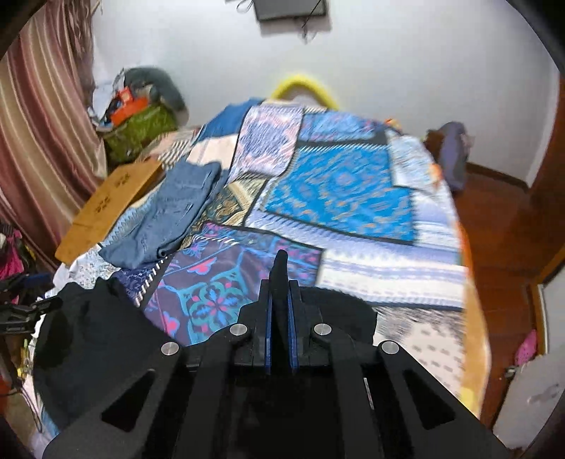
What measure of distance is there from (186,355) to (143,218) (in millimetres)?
501

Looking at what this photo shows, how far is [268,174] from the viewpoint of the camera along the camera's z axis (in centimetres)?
43.4

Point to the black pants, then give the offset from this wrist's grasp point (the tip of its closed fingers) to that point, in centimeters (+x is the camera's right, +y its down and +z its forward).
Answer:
(98,328), offset (-22.3, 8.2, 5.8)

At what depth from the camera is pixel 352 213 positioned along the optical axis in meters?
0.341

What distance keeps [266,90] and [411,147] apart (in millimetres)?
1122

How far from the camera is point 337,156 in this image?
443 mm

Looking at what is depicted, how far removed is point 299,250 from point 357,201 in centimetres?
14.4

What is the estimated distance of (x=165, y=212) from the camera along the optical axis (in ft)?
1.507

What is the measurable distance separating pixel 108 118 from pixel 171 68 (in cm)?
59.0

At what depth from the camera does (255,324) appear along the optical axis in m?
0.082

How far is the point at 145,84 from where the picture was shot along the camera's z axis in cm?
106.6

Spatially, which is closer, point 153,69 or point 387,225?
point 387,225

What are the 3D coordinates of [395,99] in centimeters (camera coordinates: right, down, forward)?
(74.4, -83.2, 100.3)

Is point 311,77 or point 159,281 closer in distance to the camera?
point 159,281

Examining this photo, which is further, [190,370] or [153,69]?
[153,69]

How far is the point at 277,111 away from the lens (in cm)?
57.3

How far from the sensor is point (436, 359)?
0.579ft

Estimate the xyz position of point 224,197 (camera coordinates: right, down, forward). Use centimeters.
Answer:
(-9.0, -6.5, 37.7)
